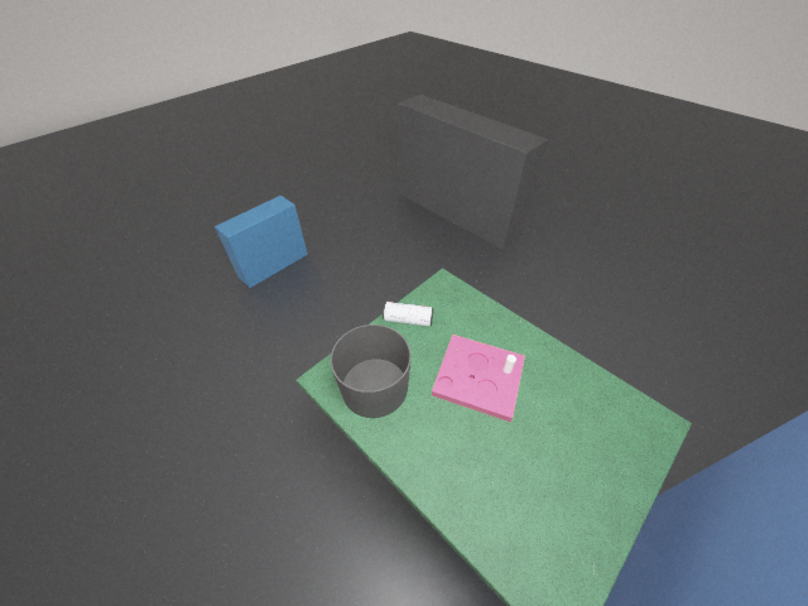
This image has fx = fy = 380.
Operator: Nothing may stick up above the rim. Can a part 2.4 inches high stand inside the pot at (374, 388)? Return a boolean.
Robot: True
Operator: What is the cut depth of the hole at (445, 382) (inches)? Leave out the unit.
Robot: 0.4
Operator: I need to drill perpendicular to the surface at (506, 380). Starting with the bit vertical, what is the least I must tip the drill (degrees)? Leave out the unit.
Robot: 0
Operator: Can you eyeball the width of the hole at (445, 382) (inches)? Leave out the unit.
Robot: 1.4
